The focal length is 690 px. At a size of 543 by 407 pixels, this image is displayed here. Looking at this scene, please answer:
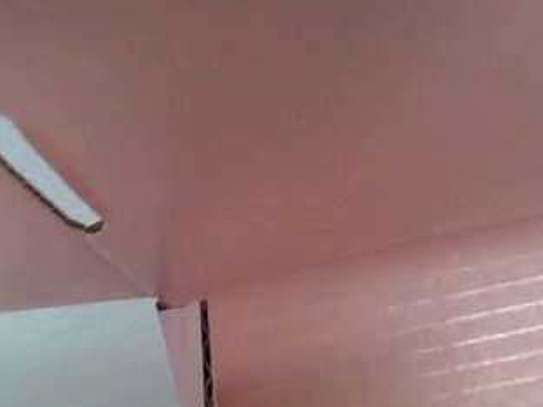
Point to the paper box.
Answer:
(449, 79)

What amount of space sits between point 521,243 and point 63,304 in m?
0.087

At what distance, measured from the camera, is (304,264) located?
126 millimetres

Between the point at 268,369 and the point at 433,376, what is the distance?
29 mm

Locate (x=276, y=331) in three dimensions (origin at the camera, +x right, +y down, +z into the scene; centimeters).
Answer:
(0.1, 2.4, 12.7)

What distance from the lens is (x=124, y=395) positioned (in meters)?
0.128

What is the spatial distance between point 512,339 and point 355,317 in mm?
27

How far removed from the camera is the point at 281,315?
128mm

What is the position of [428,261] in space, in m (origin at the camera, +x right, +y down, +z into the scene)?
(0.029, 0.011, 0.128)

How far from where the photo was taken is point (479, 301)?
4.92 inches

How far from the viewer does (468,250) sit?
0.418ft

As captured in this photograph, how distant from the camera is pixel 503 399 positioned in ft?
0.394

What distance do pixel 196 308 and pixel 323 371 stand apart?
0.089 feet

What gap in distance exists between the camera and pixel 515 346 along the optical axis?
122 millimetres

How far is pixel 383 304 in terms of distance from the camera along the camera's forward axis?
0.127 meters
